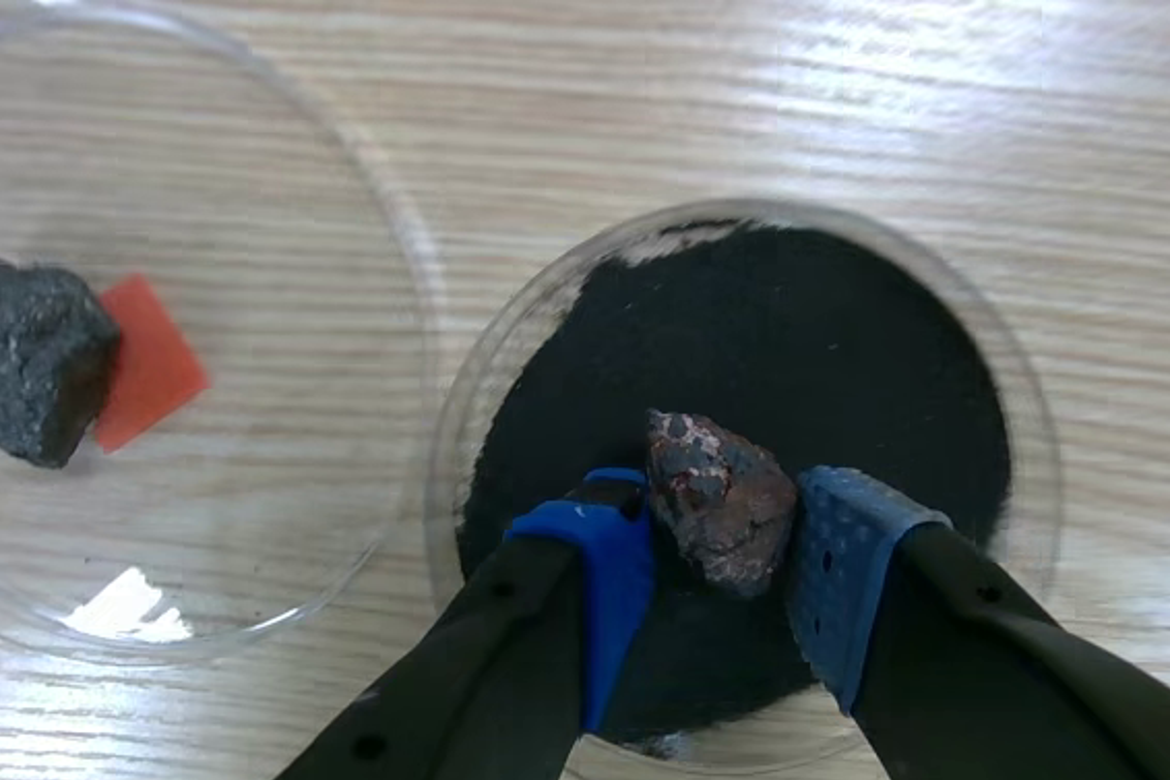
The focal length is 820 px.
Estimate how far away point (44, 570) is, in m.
0.129
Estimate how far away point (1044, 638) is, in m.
0.090
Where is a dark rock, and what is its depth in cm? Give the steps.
Position in the image: (50, 340)
Edge pixels: (51, 267), (51, 466)
Span in the image = 466 − 267 = 199 px
Physical span ≈ 2.7 cm
Depth = focal length × physical span / span in the image = 820 × 2.7 / 199 = 11.1 cm
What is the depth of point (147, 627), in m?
0.131
